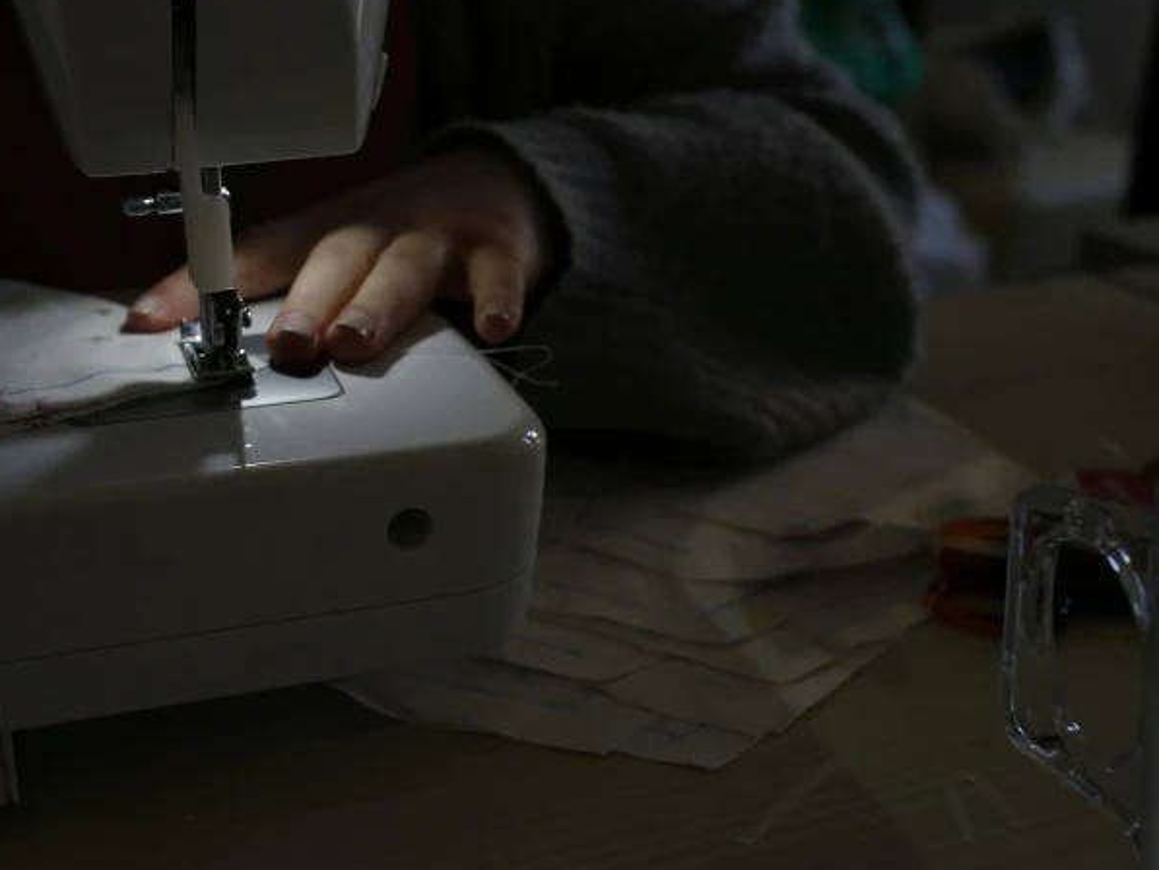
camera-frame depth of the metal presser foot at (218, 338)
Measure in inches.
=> Approximately 30.8 inches.
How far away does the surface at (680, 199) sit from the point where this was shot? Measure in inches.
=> Approximately 37.2 inches.
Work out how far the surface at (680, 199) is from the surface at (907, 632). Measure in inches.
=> Approximately 8.8 inches.
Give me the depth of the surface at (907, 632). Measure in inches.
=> Approximately 32.5 inches.
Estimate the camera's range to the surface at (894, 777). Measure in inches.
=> Approximately 29.5 inches.
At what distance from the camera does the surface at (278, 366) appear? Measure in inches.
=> Approximately 31.0 inches.
